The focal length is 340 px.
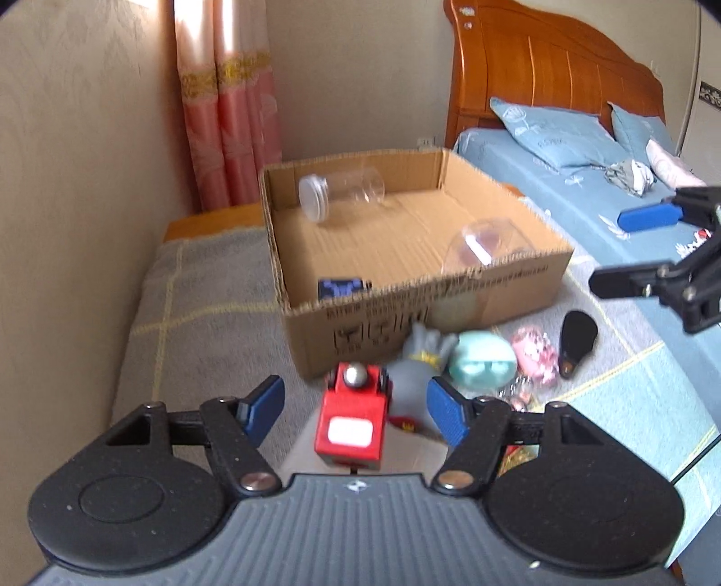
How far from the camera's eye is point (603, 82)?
1093 millimetres

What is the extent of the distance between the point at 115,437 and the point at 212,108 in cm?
60.3

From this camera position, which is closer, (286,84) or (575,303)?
(575,303)

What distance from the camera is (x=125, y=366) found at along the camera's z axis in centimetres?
25.0

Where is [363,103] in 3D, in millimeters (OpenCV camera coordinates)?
(24, -793, 1164)

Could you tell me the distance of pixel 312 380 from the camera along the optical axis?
249 mm

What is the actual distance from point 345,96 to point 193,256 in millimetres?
1087

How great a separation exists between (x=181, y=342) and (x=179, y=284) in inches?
3.23

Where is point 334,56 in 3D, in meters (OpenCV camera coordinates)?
(-0.086, -0.921, 1.005)

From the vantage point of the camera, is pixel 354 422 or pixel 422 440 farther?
pixel 422 440

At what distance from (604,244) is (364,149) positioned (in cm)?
101.6

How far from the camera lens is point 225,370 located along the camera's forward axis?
250 millimetres

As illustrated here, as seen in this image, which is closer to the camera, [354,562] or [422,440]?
[354,562]

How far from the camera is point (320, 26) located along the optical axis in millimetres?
910

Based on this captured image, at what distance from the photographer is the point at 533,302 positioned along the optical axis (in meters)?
0.284

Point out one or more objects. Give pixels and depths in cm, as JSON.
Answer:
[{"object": "open brown cardboard box", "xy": [505, 289], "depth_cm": 25.1}, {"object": "grey checked blanket", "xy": [203, 325], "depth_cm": 28.1}]

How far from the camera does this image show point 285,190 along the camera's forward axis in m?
0.387

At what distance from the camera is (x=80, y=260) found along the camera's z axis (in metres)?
0.217
